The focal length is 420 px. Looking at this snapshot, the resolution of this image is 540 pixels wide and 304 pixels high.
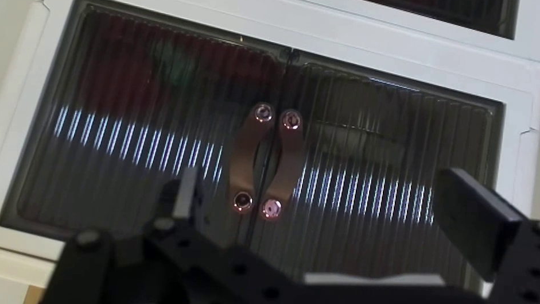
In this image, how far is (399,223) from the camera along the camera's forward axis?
36.5 centimetres

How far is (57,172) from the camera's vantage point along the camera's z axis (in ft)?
1.09

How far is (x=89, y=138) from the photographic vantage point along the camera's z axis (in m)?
0.34

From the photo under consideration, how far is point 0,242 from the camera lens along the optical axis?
31.4 centimetres

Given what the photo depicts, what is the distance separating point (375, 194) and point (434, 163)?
0.06m

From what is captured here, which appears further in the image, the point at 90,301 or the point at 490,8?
the point at 490,8

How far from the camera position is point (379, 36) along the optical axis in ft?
1.22

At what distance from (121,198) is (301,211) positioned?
0.15 meters

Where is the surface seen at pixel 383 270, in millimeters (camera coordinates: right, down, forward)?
(92, 98, 359)

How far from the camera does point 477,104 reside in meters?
0.39

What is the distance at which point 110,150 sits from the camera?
0.34m

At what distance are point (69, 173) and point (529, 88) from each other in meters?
0.40

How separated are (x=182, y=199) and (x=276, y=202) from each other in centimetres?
21.8

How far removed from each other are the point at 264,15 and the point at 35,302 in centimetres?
31.4

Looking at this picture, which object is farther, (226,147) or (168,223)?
(226,147)

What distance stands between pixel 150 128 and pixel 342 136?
0.17 metres

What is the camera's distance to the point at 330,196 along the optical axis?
360 mm

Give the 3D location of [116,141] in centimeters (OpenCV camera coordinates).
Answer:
(-12.8, -0.9, 34.4)

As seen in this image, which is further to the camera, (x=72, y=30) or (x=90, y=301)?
(x=72, y=30)

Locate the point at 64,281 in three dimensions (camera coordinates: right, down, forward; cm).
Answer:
(-4.6, 2.9, 9.1)

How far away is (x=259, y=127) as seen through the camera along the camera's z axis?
0.35m
